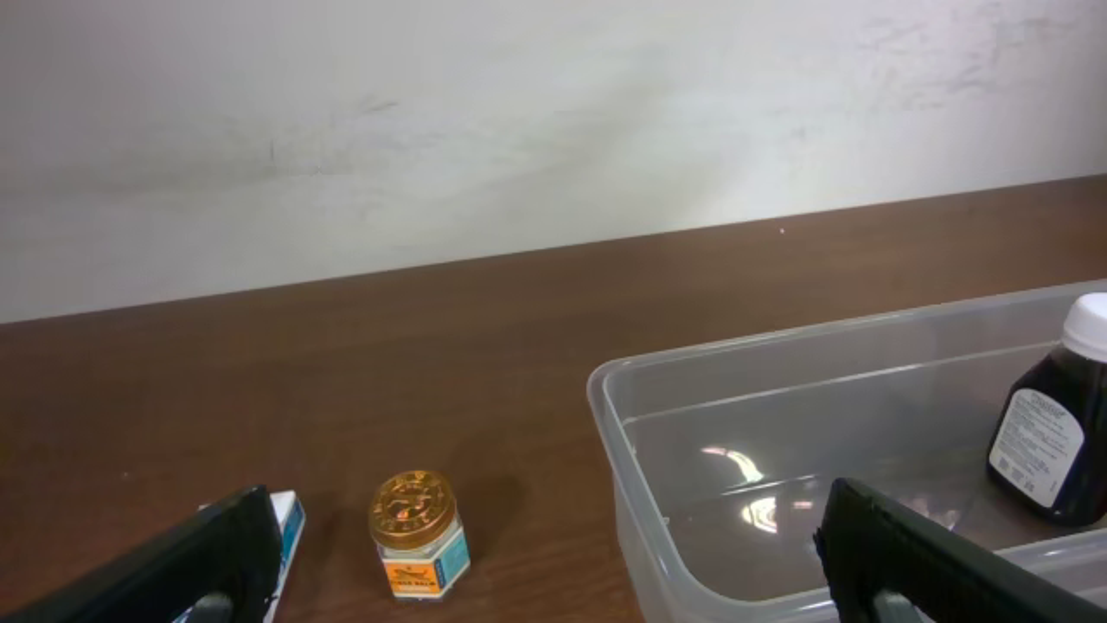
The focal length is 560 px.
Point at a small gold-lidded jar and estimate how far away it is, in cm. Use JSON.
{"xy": [417, 530], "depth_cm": 24.5}
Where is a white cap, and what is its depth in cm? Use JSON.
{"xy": [1078, 345], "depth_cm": 24.9}
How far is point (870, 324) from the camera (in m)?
0.276
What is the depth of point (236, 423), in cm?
39.7
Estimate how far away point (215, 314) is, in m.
0.549
